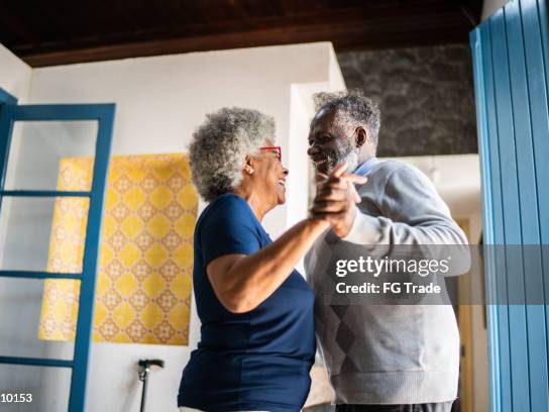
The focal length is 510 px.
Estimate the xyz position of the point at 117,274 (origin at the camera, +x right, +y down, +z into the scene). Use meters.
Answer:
(-0.95, 0.41, 3.06)

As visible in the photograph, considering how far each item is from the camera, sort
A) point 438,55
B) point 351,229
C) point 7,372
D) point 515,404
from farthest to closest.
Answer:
point 438,55
point 7,372
point 515,404
point 351,229

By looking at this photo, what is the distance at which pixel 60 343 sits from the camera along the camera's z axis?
289 centimetres

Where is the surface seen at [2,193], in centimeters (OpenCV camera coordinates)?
(-160, -7, 297)

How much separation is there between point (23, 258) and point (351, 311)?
2.41m

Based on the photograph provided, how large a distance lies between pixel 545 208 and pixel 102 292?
2.43m

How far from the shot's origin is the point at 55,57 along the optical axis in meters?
3.26

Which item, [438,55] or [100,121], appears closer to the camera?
[100,121]

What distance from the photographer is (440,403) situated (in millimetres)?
1171

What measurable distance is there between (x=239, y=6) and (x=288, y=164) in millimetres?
935

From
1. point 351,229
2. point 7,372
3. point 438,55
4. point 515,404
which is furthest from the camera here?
point 438,55

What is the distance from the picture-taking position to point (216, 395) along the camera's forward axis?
3.69ft

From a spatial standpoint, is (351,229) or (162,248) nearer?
(351,229)

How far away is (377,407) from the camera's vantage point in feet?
3.78

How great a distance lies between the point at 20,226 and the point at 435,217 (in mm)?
2679

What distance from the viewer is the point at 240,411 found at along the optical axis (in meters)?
1.10

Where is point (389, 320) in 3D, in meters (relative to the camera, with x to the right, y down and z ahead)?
(0.26, 0.26, 1.17)

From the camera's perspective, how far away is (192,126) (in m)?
2.98

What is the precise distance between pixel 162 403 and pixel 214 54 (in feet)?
6.60

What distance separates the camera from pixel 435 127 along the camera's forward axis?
4290 millimetres

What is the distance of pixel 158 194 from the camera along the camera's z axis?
3.11m

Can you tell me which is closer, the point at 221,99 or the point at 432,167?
the point at 221,99

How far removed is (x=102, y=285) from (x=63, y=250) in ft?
1.01
